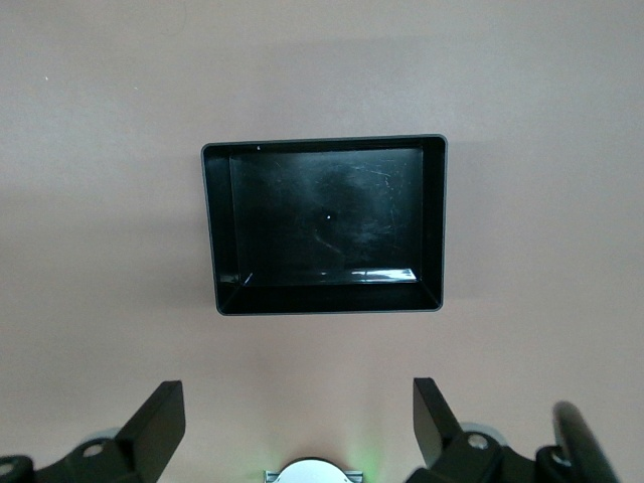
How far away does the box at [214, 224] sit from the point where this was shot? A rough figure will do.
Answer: 54 centimetres
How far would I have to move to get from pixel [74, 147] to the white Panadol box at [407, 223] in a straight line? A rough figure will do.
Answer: not found
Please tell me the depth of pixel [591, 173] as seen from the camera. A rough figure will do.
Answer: 58 centimetres
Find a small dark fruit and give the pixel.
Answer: not in this picture
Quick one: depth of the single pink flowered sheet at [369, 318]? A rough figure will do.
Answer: not in frame
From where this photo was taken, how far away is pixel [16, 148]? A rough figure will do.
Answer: 62 centimetres
